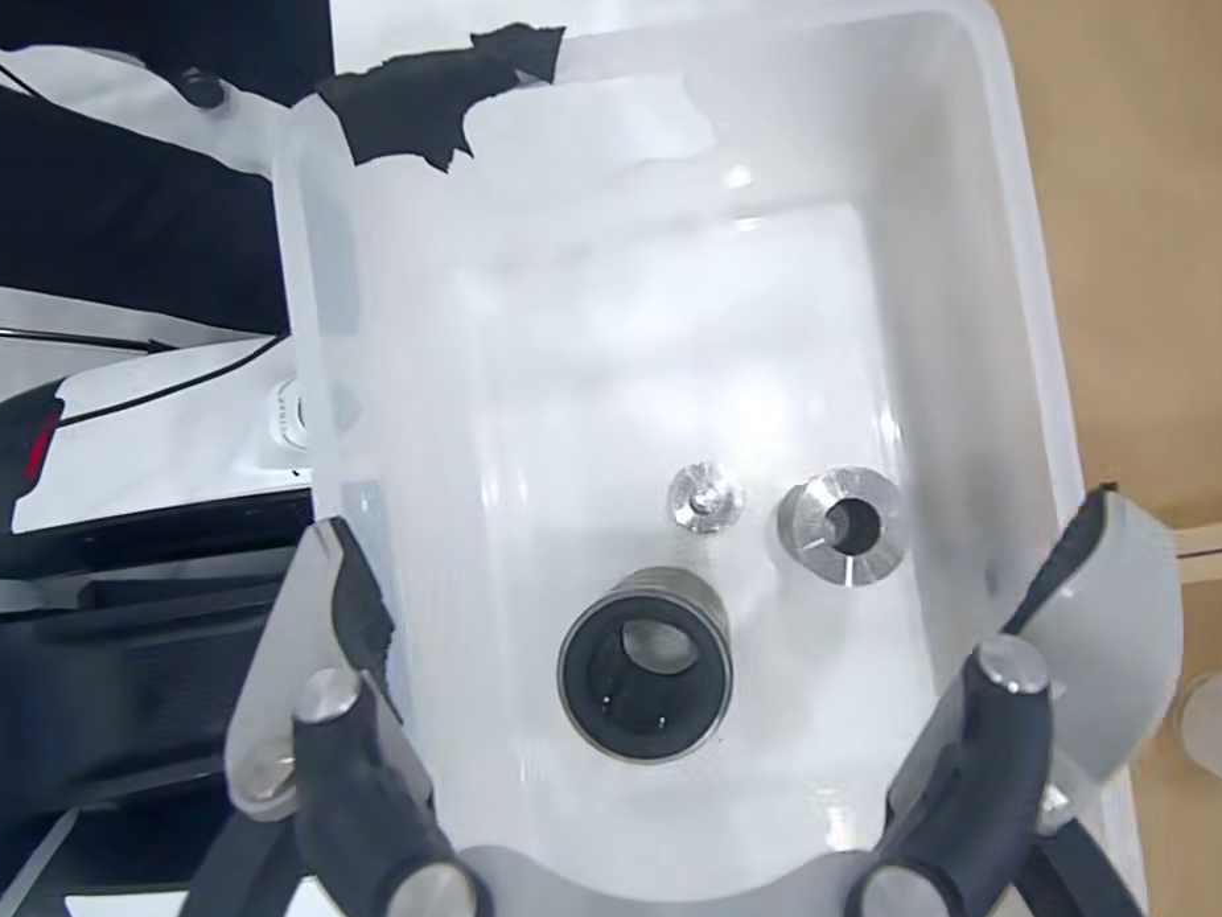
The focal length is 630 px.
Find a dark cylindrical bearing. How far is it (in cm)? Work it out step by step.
Location: (645, 673)
Opposite edges: (599, 600), (706, 736)
Span in the image = sqrt((706 - 599)^2 + (736 - 600)^2) = 173 px
True span: about 5.0 cm
Distance = focal length * true span / span in the image = 630 * 5.0 / 173 = 18.2 cm
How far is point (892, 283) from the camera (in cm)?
24.5
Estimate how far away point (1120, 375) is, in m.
0.240
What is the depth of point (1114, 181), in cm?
24.3
